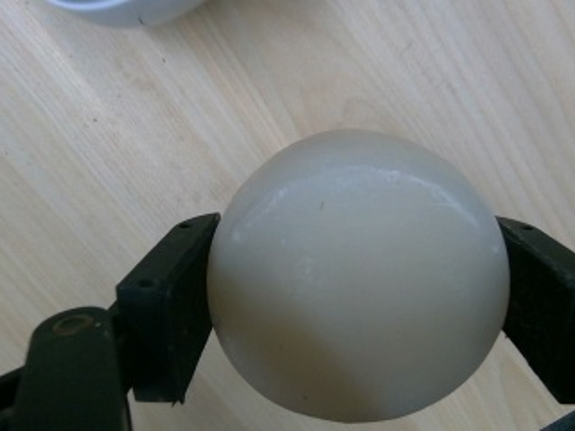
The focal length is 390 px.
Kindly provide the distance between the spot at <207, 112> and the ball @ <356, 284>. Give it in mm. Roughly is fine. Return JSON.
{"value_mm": 137}
